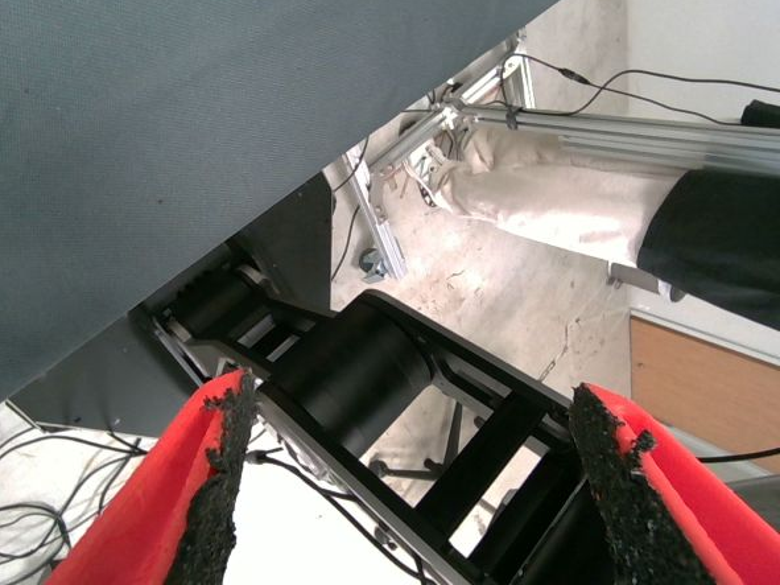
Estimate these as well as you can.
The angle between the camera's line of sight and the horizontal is 43°.
